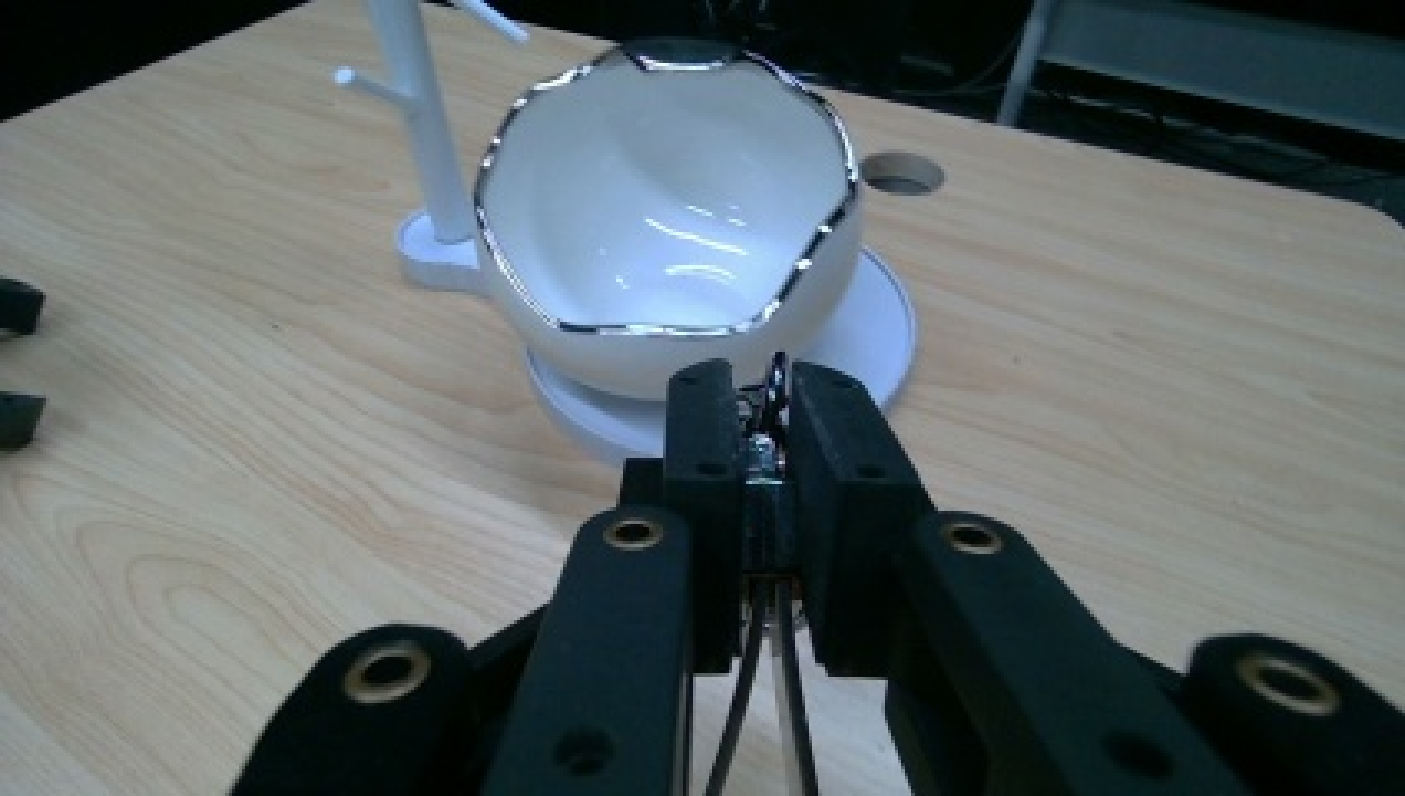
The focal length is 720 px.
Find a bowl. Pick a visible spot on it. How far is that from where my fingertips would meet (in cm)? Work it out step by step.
Where the fingertips would meet: at (757, 453), depth ≈ 11.2 cm
Bowl: at (664, 190), depth ≈ 30.9 cm
Forward = object depth - fingertip depth = 30.9 - 11.2 = 19.7 cm
Right of the fingertips ≈ -2.4 cm
Down from the fingertips ≈ -9.8 cm
Straight-line distance = √(forward² + right² + down²) = √(19.7² + (-2.4)² + (-9.8)²) = 22.1 cm
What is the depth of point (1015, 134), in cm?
44.5
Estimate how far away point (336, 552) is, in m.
0.25
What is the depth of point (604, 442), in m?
0.27
